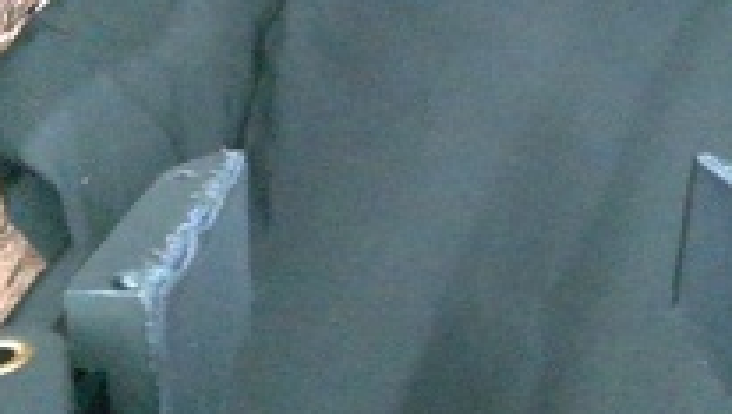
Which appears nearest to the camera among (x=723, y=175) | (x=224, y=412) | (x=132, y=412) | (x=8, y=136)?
(x=132, y=412)

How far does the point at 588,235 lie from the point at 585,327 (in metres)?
0.02

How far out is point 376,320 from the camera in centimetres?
16.4

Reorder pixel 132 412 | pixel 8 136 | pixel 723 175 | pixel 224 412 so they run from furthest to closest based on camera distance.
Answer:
pixel 8 136 > pixel 224 412 > pixel 723 175 > pixel 132 412

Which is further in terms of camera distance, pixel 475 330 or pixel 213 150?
pixel 213 150

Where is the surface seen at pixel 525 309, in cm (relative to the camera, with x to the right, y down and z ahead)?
(3.4, 2.2, 16.6)

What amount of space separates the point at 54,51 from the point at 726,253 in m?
0.17

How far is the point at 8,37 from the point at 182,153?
0.223ft

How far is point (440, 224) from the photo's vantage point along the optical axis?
0.544 feet

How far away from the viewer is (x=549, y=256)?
167 millimetres

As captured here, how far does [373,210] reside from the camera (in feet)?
0.54

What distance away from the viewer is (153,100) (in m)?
0.20

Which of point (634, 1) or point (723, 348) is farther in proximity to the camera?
point (634, 1)

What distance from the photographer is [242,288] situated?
4.05 inches

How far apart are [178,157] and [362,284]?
0.210 ft

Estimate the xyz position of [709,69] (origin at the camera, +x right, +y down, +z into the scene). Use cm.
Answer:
(7.9, -3.2, 17.1)

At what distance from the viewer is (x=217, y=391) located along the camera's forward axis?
3.59 inches

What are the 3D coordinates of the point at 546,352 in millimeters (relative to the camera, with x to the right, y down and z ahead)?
(39, 31, 165)

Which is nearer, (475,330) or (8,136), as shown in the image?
(475,330)

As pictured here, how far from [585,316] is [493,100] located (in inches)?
2.00

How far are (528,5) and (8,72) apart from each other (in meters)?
0.13

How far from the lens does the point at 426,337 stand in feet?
0.54

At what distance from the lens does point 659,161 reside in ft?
0.56
